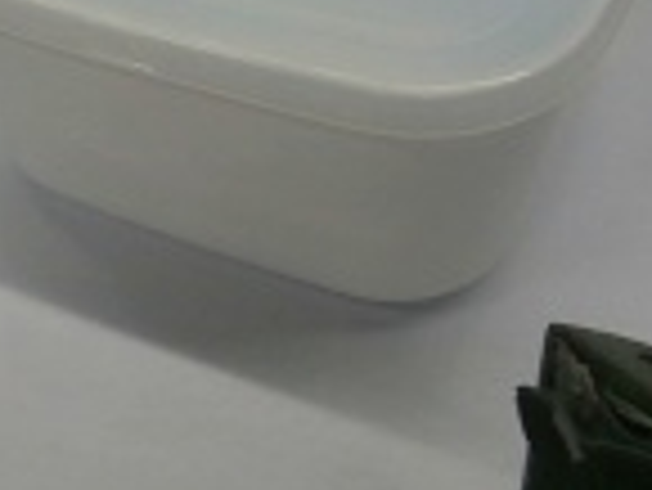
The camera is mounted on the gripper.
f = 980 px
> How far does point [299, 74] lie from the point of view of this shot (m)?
Looks like 0.156 m.
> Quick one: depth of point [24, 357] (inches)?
About 7.6 in from the camera.
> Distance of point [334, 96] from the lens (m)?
Approximately 0.156 m.
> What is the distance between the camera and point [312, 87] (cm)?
Roughly 15.6 cm.
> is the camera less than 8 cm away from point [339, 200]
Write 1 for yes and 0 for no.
0
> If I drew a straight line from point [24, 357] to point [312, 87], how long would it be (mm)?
Around 84 mm, point to point.
